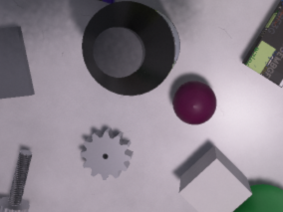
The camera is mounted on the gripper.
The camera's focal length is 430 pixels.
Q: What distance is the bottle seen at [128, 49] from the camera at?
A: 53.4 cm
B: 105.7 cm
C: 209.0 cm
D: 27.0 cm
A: D
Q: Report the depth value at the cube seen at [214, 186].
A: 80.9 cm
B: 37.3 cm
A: B
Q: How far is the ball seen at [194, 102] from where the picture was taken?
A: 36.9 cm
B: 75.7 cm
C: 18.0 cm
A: A
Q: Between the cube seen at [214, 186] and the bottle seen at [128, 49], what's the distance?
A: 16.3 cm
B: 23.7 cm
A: A
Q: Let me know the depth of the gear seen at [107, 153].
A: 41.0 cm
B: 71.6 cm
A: A
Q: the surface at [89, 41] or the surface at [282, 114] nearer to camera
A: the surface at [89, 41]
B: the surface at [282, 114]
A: A
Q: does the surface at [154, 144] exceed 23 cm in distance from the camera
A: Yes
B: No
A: A
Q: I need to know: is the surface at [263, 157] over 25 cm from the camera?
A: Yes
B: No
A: A
